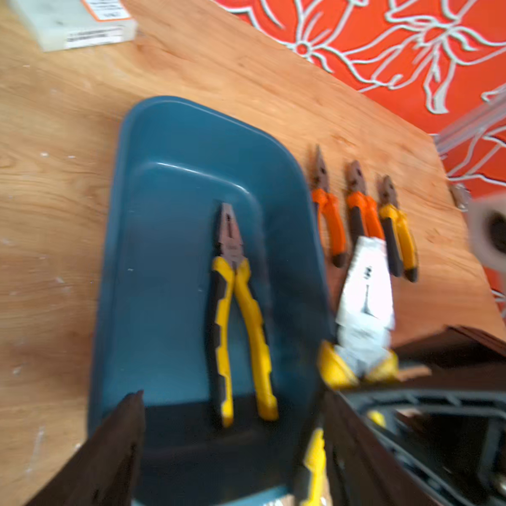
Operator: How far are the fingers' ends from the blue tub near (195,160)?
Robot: about 21.6 centimeters
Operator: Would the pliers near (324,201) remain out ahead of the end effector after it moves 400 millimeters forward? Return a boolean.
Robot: false
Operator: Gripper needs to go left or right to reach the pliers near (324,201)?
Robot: right
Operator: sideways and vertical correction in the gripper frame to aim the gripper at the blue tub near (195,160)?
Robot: left 3.1 centimeters and up 3.4 centimeters
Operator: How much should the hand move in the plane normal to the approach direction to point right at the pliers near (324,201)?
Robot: right 11.8 centimeters and down 2.4 centimeters
